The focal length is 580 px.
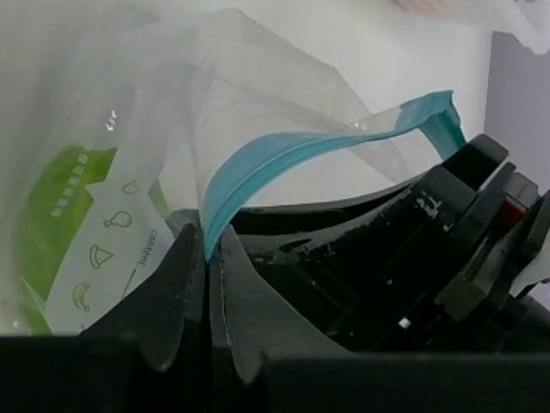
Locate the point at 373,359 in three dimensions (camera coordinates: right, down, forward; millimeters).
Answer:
(6, 9, 35)

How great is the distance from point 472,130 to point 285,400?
678mm

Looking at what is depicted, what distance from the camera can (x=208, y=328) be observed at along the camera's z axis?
0.085m

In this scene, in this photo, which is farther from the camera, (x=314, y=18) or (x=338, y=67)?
(x=338, y=67)

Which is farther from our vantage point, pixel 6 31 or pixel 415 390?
pixel 6 31

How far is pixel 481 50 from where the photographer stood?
67.0 centimetres

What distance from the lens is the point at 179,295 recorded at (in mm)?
96

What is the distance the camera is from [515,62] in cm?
70.9

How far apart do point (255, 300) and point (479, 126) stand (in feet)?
2.120

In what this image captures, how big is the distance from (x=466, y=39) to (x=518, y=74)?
0.390ft

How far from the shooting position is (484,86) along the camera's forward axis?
691mm

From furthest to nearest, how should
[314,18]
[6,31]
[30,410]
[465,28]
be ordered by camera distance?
[465,28] → [314,18] → [6,31] → [30,410]

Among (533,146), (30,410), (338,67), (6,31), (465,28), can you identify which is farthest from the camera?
(533,146)

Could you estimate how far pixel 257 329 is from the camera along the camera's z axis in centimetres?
8.2

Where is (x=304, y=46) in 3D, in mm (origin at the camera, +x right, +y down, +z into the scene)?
(19, -106, 379)

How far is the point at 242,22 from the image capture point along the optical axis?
32.3 cm

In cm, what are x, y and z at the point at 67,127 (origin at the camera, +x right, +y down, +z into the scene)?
(-8.9, -3.4, 23.8)

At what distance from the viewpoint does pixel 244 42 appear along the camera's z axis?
0.319 metres

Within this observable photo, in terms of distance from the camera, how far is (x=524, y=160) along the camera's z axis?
0.702 m

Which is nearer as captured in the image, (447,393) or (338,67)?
(447,393)

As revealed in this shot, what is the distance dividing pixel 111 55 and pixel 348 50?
221mm

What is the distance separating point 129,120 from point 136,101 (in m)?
0.013

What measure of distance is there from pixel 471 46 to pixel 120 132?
19.57 inches
